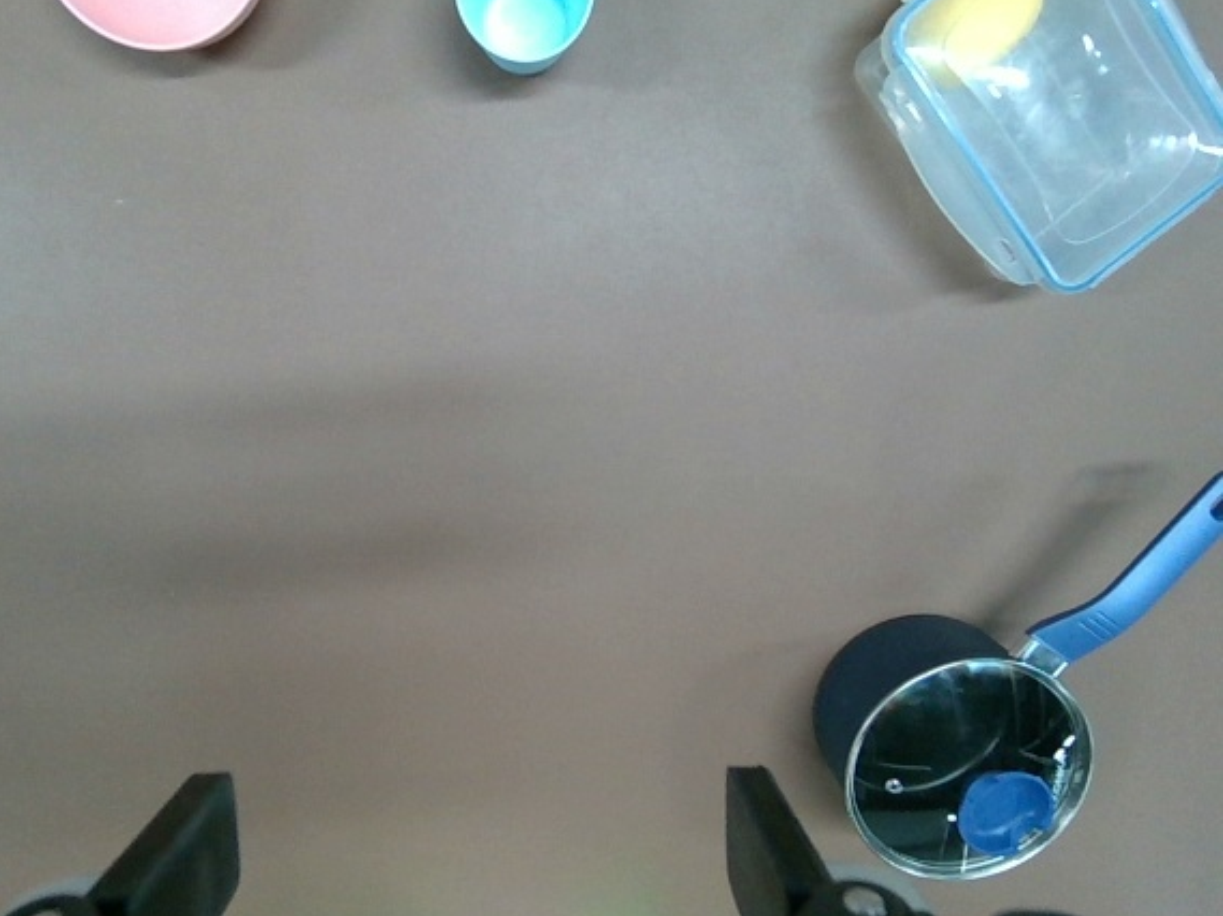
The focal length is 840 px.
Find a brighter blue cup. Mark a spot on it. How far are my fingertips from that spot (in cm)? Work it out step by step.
Where the fingertips would meet: pixel (485, 779), depth ~ 16.4 cm
Brighter blue cup: pixel (523, 5), depth ~ 51.1 cm
Forward = object depth - fingertip depth = 51.1 - 16.4 = 34.7 cm
Right of the fingertips ~ 0.0 cm
Down from the fingertips ~ -35.1 cm
Straight-line distance = sqrt(forward**2 + right**2 + down**2) = sqrt(34.7**2 + 0.0**2 + (-35.1)**2) = 49.4 cm
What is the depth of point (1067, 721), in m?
0.574
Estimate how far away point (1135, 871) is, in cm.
68.0
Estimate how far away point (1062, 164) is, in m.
0.496
